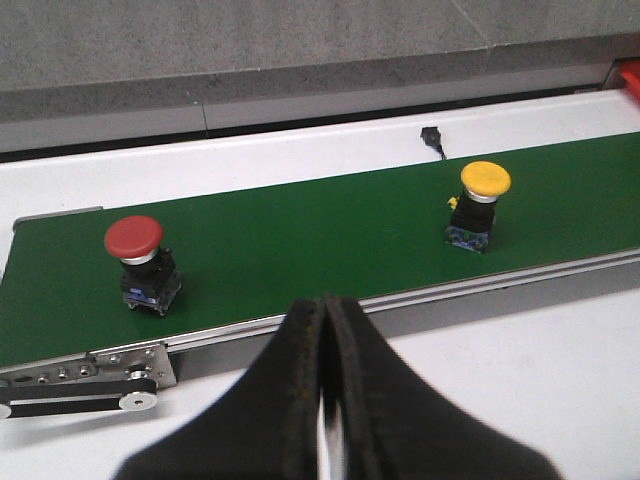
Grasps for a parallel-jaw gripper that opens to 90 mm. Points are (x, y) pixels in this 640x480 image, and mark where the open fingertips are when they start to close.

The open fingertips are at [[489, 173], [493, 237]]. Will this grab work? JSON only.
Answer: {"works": true}

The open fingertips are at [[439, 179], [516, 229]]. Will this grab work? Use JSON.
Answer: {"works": true}

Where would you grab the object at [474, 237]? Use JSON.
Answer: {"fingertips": [[442, 192], [513, 213]]}

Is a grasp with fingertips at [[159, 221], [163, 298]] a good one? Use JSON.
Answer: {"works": true}

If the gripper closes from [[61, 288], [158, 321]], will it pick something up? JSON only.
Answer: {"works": false, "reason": "misses"}

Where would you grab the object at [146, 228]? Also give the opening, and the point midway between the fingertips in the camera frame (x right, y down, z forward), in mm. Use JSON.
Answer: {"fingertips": [[102, 277], [183, 245]], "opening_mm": 60, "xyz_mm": [-130, 32, 363]}

